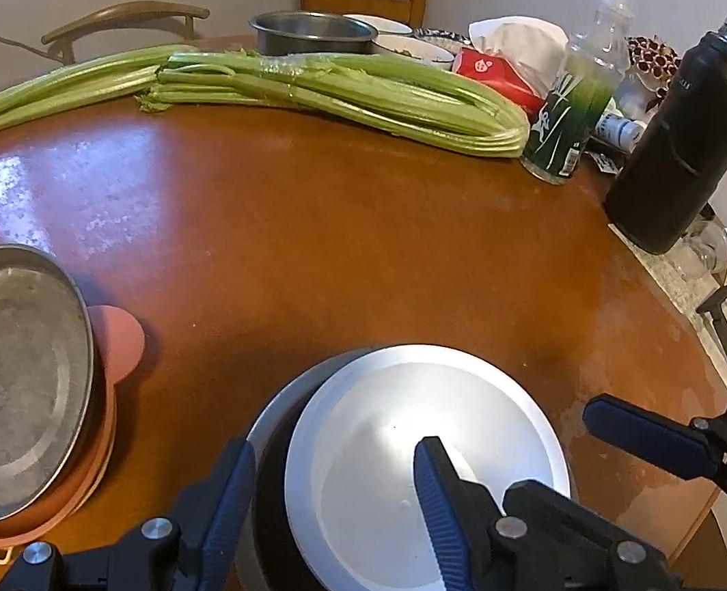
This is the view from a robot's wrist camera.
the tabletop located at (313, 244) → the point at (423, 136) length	0.194 m
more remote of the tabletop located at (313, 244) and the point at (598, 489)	the tabletop located at (313, 244)
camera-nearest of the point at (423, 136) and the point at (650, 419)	the point at (650, 419)
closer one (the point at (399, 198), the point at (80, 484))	the point at (80, 484)
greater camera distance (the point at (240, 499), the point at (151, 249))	the point at (151, 249)
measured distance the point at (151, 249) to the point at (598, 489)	0.323 m
